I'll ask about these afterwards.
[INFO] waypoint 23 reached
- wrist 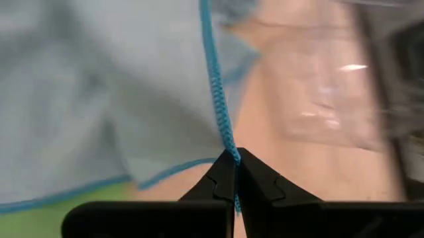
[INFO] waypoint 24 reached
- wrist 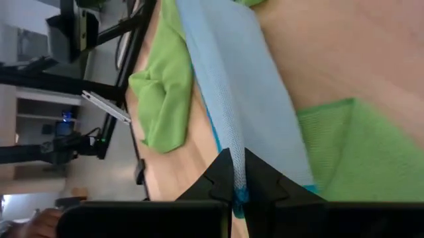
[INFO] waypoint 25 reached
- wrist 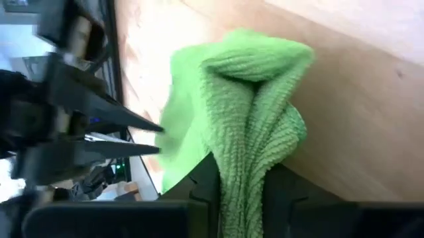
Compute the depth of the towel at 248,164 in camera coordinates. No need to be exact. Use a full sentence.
The distance between the camera and the towel at 248,164 comes out to 8 cm.
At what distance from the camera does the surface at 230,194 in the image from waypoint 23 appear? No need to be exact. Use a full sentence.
From where the picture was taken, the surface at 230,194 in the image from waypoint 23 is about 6 cm away.
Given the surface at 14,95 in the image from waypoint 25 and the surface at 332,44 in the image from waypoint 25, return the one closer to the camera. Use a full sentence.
For the surface at 14,95 in the image from waypoint 25 versus the surface at 332,44 in the image from waypoint 25, closer to the camera is the surface at 332,44 in the image from waypoint 25.
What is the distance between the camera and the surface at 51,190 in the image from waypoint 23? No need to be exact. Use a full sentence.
The depth of the surface at 51,190 in the image from waypoint 23 is 18 cm.
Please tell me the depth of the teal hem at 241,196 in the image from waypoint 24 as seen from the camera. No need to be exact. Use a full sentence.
The camera is separated from the teal hem at 241,196 in the image from waypoint 24 by 9 cm.
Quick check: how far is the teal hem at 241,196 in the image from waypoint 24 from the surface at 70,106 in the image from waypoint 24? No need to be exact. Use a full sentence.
The segment joining the teal hem at 241,196 in the image from waypoint 24 and the surface at 70,106 in the image from waypoint 24 has a length of 662 cm.
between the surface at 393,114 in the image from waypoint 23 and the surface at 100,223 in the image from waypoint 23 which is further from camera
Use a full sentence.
Given the surface at 393,114 in the image from waypoint 23 and the surface at 100,223 in the image from waypoint 23, the farther one from the lens is the surface at 393,114 in the image from waypoint 23.
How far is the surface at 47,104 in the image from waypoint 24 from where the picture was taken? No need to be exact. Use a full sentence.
The estimated depth of the surface at 47,104 in the image from waypoint 24 from the camera is 532 cm.
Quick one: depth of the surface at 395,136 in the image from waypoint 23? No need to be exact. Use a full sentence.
The photo places the surface at 395,136 in the image from waypoint 23 at a depth of 39 cm.
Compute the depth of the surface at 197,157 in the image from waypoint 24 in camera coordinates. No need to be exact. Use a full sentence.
The distance between the camera and the surface at 197,157 in the image from waypoint 24 comes out to 30 cm.
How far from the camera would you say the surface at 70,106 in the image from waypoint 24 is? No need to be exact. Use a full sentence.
The depth of the surface at 70,106 in the image from waypoint 24 is 553 cm.
